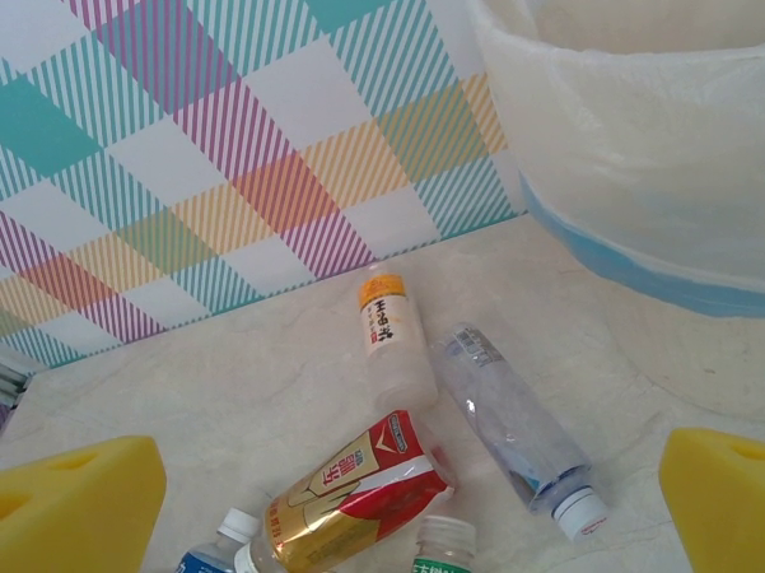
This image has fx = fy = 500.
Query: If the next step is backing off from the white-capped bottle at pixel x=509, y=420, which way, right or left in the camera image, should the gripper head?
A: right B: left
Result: B
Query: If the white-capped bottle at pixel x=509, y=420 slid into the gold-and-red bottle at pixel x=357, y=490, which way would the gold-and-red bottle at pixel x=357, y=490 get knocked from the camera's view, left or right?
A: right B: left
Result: B
